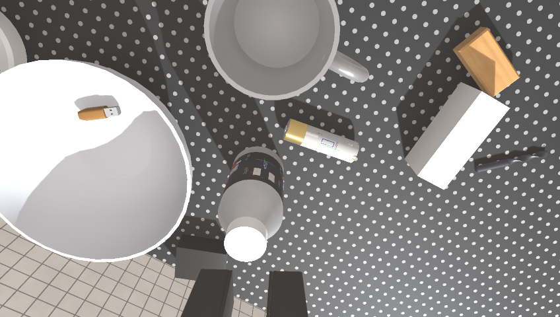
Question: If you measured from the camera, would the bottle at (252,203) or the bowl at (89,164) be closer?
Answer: the bottle

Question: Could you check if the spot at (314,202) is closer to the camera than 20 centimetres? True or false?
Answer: false

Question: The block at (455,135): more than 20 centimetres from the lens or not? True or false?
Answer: true

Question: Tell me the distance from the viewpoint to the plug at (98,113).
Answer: about 33.2 centimetres

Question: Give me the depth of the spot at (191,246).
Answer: about 38.6 centimetres

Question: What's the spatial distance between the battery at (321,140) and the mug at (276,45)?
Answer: about 9.4 centimetres

